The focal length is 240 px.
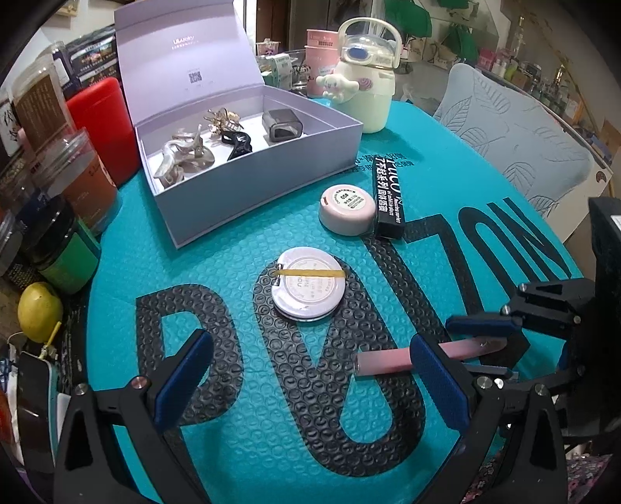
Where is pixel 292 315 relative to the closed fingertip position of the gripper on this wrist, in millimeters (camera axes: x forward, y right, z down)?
(19, -11, -1)

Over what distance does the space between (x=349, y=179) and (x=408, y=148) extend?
0.514 ft

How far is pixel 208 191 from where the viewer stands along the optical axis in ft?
0.553

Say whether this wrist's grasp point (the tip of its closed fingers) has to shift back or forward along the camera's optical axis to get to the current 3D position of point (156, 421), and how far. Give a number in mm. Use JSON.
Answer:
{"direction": "back", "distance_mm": 80}

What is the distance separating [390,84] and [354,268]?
0.924ft

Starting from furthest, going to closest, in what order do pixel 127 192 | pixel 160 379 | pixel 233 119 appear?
pixel 233 119 → pixel 127 192 → pixel 160 379

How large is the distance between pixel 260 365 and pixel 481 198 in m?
0.342

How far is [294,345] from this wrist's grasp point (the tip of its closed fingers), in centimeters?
2.6

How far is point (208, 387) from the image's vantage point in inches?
4.88

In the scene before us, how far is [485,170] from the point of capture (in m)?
0.320

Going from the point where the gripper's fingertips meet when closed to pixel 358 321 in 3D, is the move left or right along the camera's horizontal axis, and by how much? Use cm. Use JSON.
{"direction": "right", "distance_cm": 3.4}

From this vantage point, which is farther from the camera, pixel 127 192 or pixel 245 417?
pixel 127 192

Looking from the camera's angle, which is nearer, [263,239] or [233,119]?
[263,239]

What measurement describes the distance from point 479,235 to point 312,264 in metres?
0.202

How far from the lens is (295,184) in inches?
8.94

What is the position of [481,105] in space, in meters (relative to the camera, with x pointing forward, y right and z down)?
(0.369, 0.421, -0.384)

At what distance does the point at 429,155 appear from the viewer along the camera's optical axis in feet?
1.034

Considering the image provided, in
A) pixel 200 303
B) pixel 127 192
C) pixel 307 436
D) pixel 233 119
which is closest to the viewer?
pixel 307 436

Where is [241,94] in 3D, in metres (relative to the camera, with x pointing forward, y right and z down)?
(0.302, -0.109, -0.270)

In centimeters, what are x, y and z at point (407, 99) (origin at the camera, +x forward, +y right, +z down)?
(166.9, 89.7, -148.8)

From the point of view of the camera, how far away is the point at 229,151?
0.891 feet

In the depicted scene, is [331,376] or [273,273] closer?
[331,376]

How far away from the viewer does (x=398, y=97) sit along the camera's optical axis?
172.1 centimetres

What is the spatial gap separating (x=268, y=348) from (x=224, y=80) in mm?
379

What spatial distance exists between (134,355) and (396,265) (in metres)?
0.216

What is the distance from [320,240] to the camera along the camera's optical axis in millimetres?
197

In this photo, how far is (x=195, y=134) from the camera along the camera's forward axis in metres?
0.235
